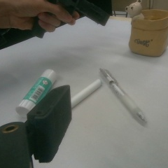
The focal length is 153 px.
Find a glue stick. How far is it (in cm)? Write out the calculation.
Pixel: (36, 92)
Opposite edges: (19, 115), (54, 71)
Apparent span = √((54 − 19)² + (115 − 71)²) = 56 px
Physical span ≈ 9.6 cm
Depth = focal length × physical span / apparent span = 153 × 9.6 / 56 = 26.2 cm
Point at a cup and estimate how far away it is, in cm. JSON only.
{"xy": [150, 31], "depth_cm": 28.8}
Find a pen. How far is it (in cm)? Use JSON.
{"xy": [122, 94], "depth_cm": 23.0}
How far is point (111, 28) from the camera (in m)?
0.499
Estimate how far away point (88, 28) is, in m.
0.525
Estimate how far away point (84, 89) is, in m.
0.248
